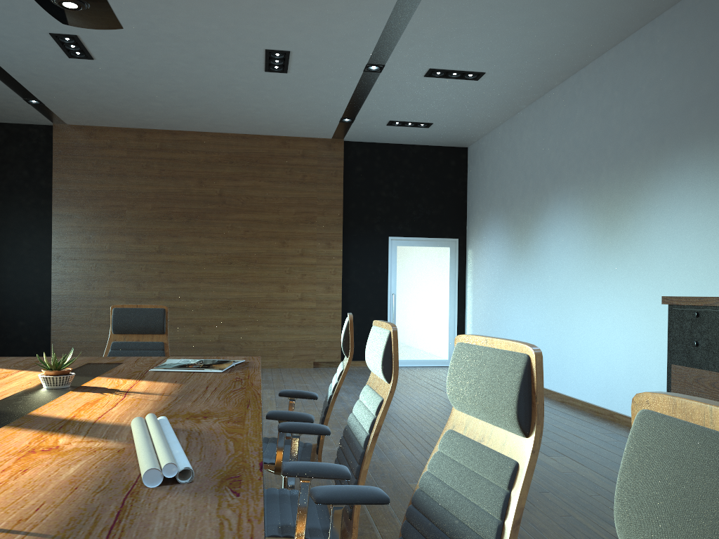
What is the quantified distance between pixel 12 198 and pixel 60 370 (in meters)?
7.95

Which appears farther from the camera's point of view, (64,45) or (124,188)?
(124,188)

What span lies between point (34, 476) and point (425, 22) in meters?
5.36

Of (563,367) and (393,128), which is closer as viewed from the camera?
(563,367)

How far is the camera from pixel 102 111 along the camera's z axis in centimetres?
869

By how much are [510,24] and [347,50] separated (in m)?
1.64

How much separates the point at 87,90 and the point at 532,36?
5.37 m

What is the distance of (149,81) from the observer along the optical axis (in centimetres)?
740

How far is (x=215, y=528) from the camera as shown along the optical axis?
1128mm

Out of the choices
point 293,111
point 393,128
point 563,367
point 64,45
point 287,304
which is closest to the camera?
point 64,45

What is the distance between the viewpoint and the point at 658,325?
5448 mm

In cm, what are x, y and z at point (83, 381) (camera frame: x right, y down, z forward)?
(-129, 39, 292)

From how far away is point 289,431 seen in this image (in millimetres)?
2532

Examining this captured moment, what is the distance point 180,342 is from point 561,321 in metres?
5.73

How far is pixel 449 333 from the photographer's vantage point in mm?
10514

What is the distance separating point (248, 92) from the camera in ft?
25.6

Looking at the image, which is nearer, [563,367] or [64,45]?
[64,45]

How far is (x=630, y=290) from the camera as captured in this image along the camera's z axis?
19.3ft

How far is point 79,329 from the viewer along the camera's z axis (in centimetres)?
947

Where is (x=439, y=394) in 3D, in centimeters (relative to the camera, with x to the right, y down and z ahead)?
(98, 117, 761)

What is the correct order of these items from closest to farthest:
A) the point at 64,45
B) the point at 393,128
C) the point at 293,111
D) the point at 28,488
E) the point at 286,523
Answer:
the point at 28,488 → the point at 286,523 → the point at 64,45 → the point at 293,111 → the point at 393,128

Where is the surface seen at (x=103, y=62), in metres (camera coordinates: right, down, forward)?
(-2.81, -2.59, 6.83)

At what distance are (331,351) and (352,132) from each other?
348cm
